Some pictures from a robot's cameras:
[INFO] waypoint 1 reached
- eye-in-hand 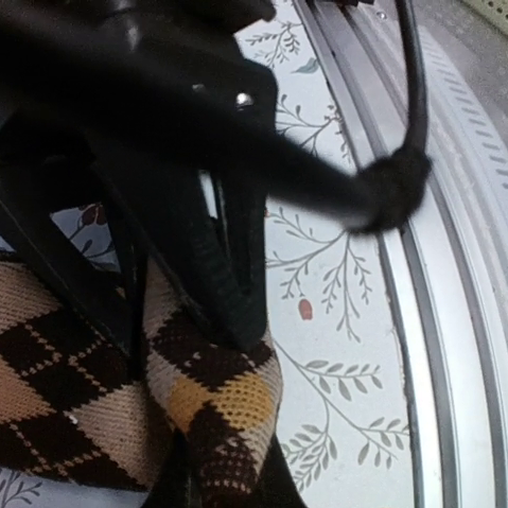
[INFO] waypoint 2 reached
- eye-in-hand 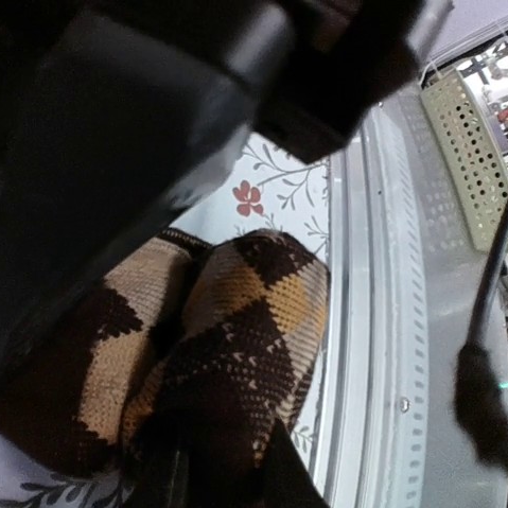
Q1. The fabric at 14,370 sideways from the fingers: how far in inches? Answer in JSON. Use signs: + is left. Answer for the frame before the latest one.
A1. {"left_in": 3}

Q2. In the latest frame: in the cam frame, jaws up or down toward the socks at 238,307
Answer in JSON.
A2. {"result": "up"}

